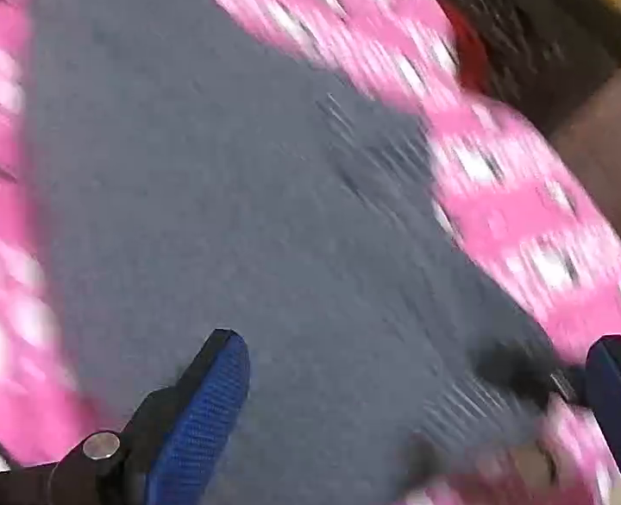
The estimated depth of the spot at pixel (x=226, y=378) from the camera is 11.0 cm.
The distance from the camera to the spot at pixel (x=153, y=194) is 24.6 cm.
The distance separating the spot at pixel (x=140, y=350) and the spot at pixel (x=226, y=378) is roughly 10.5 cm.
The Euclidean distance from the spot at pixel (x=467, y=467) to the spot at pixel (x=153, y=194) measures 21.8 cm.
In camera coordinates, the spot at pixel (x=467, y=467) has a depth of 27.1 cm.
